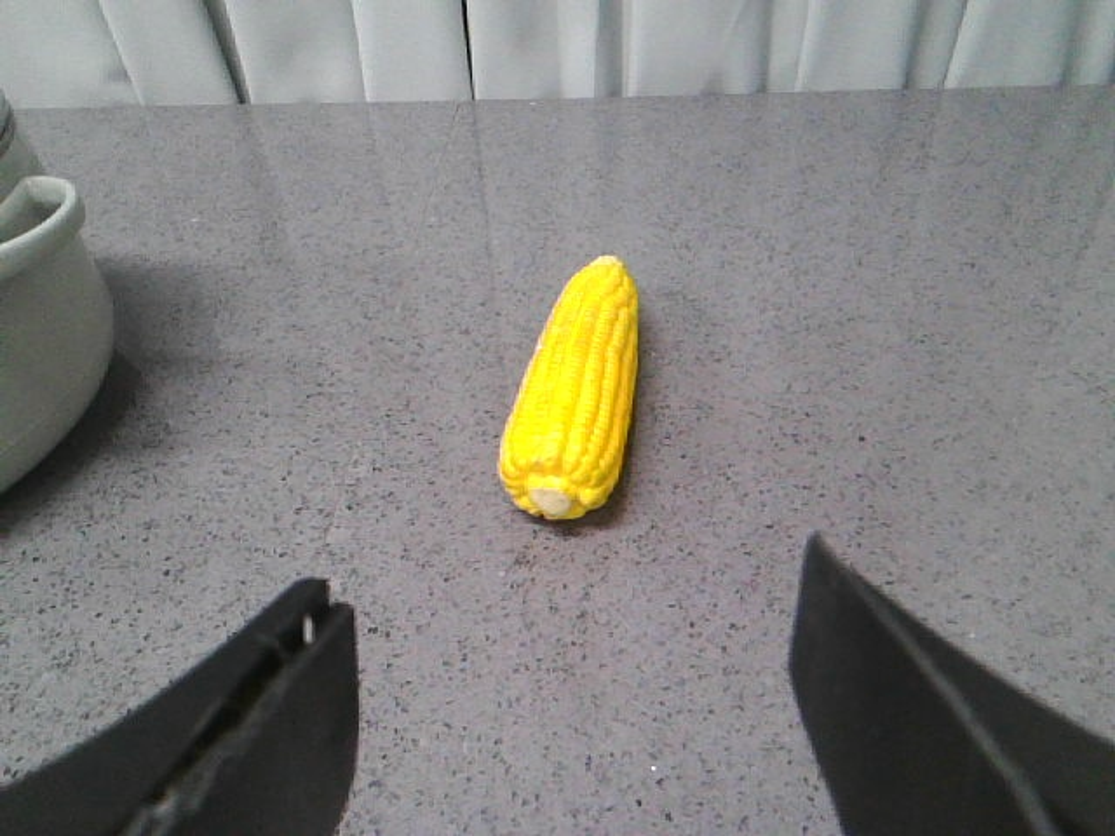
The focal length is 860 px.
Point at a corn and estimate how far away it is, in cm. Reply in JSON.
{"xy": [563, 443], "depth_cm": 34.1}
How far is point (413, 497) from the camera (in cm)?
38.2
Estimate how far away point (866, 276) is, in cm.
50.1
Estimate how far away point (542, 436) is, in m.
0.344
